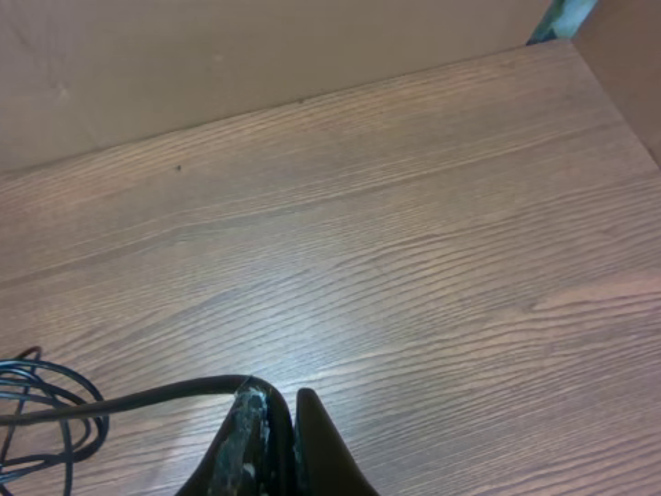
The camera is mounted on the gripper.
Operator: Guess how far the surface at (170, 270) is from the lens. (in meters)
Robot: 0.551 meters
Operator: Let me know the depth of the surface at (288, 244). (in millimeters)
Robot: 572 millimeters
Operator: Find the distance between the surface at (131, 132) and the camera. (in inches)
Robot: 23.8 inches
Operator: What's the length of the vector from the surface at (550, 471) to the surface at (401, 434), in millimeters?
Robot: 159 millimeters
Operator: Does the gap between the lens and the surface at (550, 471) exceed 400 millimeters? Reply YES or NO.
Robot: YES
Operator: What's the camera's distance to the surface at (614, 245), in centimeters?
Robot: 59.6 centimeters
